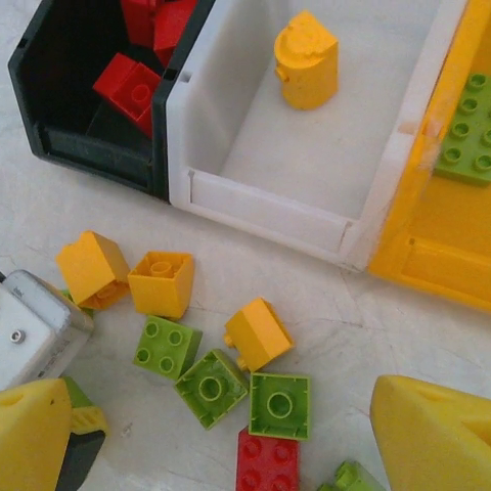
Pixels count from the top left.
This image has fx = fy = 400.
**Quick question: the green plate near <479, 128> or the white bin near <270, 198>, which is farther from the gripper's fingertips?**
The green plate.

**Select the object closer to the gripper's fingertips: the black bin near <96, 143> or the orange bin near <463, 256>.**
The orange bin.

